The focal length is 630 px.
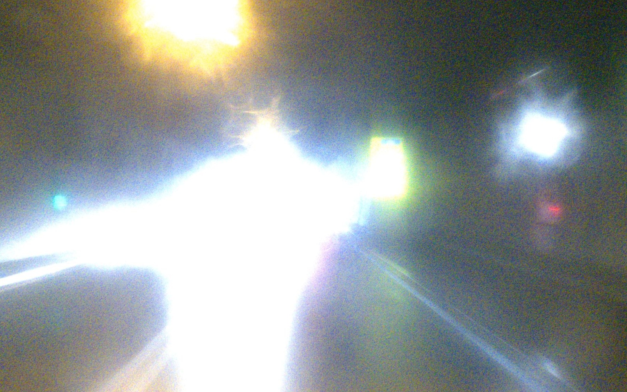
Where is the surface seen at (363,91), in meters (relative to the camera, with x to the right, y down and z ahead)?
(2.61, -5.21, 33.02)

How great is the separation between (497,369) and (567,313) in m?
2.79

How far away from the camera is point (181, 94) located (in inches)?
858

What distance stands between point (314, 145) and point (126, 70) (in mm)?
17661

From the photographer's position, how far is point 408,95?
108ft

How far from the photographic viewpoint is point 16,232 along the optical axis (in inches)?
572

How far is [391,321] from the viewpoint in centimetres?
3289

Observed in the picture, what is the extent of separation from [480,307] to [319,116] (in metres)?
24.6

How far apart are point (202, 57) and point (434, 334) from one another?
2167cm

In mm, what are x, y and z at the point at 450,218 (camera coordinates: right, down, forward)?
(7157, 1141, 32888)

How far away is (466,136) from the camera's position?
3261cm

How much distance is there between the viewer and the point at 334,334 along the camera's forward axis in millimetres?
32632

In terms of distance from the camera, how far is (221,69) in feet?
54.4

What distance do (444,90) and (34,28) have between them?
23644mm

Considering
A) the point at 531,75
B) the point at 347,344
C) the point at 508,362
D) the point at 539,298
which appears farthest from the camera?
the point at 347,344

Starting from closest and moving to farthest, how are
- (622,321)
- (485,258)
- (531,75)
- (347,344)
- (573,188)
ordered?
(622,321) < (573,188) < (531,75) < (485,258) < (347,344)

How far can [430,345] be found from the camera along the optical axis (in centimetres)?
3231

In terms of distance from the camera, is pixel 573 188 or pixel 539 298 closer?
pixel 539 298

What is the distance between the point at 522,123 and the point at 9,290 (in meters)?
10.6

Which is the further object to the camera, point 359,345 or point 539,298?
point 359,345

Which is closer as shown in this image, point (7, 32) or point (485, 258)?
point (7, 32)

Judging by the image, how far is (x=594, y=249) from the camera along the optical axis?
13.1 meters

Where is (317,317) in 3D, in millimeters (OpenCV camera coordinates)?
(231, 6001, 32764)
